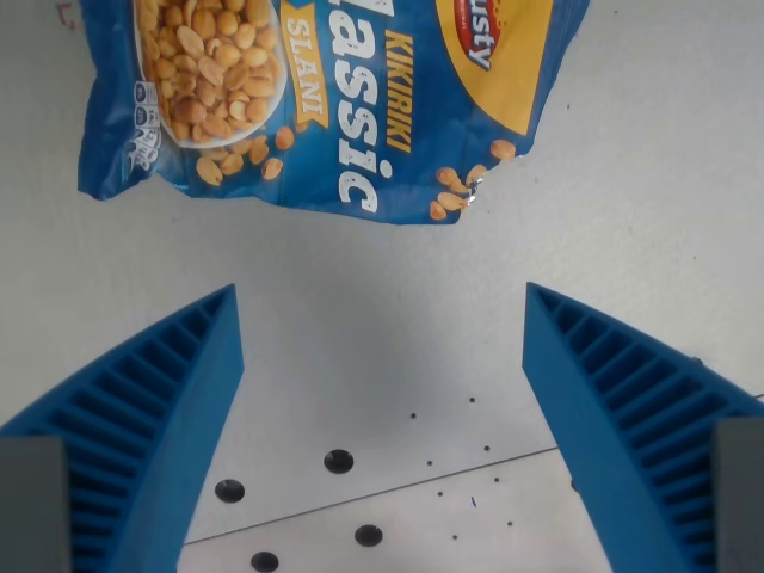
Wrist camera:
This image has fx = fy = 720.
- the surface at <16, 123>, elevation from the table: 0.0 cm
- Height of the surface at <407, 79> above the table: 2.2 cm
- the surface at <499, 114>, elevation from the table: 3.6 cm
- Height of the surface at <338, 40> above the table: 1.7 cm
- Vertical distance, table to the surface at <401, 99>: 2.2 cm
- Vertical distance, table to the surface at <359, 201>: 2.2 cm
